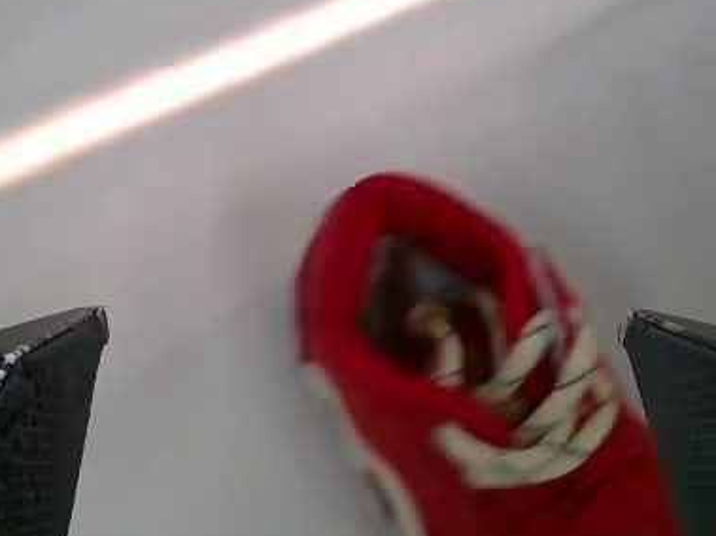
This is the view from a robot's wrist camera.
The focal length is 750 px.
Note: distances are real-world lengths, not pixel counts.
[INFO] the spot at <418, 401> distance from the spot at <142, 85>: 15.3 cm
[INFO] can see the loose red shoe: yes
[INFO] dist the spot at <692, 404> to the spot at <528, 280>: 8.6 cm
